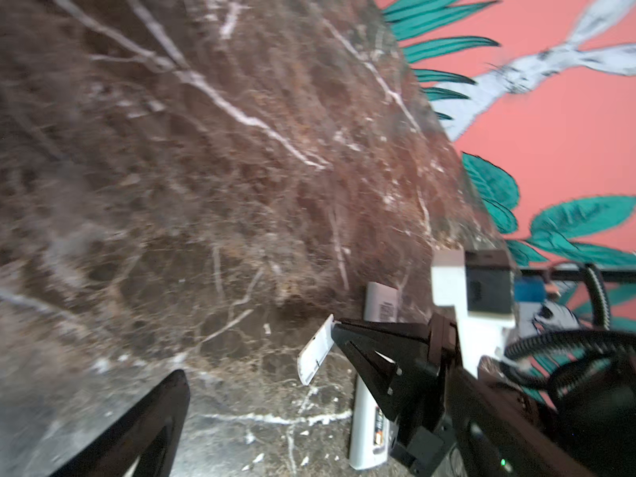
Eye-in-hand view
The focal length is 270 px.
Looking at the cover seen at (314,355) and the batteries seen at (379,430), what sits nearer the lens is the cover.
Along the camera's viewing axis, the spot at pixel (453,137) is 0.586 m out.
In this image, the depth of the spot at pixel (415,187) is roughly 0.437 m.
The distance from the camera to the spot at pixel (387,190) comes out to 0.381 m.
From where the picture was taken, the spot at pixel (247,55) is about 0.242 m away.
